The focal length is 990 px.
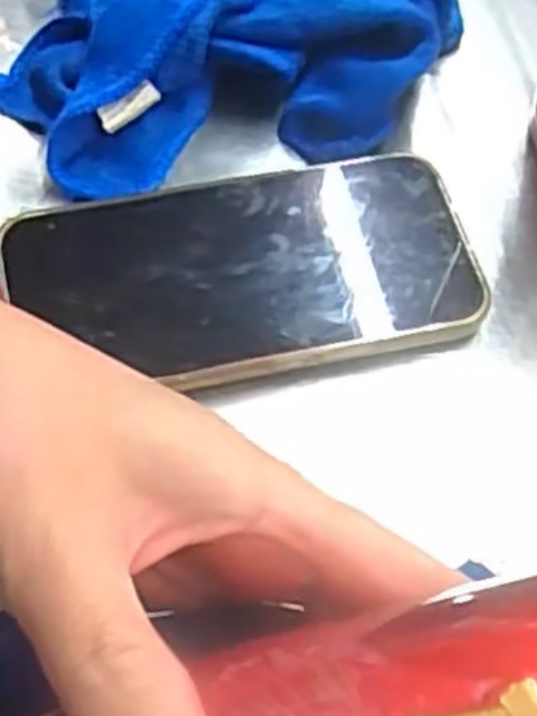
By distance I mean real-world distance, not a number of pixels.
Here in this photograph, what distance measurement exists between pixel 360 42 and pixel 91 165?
0.352 feet

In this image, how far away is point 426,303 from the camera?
33.6 centimetres

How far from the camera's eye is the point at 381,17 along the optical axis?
363mm

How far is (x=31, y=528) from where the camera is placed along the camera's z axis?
182 millimetres

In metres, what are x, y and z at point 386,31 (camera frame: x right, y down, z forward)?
(0.041, -0.116, 0.363)

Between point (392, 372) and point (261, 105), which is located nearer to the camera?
point (392, 372)

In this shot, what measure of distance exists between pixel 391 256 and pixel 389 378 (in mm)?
42

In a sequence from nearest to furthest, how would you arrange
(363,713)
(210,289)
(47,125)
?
(363,713) → (210,289) → (47,125)

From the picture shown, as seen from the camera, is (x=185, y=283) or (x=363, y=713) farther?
(x=185, y=283)

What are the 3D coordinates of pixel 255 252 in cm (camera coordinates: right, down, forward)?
(-0.5, -3.6, 34.2)

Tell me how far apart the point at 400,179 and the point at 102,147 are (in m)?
0.110

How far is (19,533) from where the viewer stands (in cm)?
18.2

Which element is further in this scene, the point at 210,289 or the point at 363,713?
the point at 210,289

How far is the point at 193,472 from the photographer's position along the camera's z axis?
0.202 metres

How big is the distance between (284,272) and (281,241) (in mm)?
12

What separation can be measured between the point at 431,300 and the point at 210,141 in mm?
113

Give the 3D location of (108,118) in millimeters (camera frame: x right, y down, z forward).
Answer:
(-58, -87, 362)

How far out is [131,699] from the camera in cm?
16.3

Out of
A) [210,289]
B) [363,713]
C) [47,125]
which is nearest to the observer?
[363,713]

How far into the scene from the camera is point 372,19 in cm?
36.4

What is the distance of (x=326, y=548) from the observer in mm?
211

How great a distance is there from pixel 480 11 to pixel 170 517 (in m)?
0.310

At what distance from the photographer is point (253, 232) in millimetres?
346
